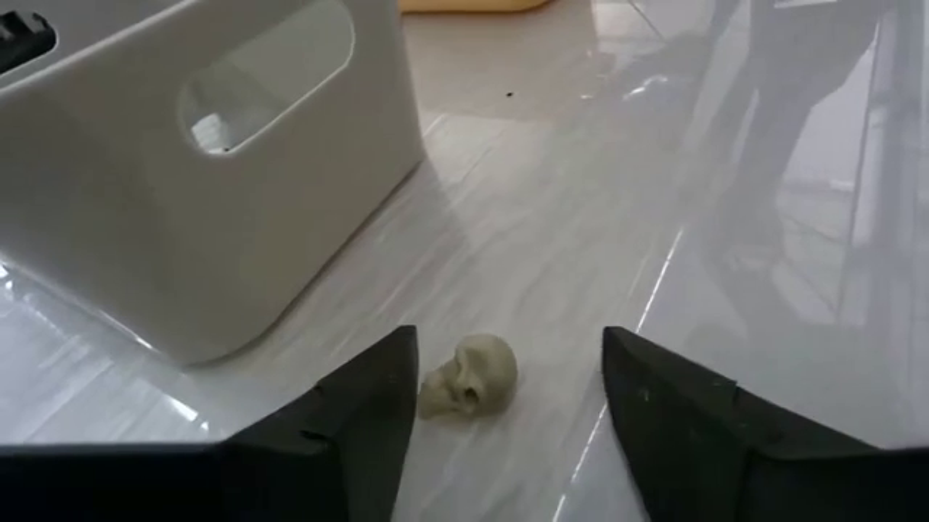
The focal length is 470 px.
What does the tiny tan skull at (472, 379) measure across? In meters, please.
0.021
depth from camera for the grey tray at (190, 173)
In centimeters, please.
10.2
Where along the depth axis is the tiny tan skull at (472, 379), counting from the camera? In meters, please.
0.104
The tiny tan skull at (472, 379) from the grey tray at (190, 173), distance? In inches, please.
3.0
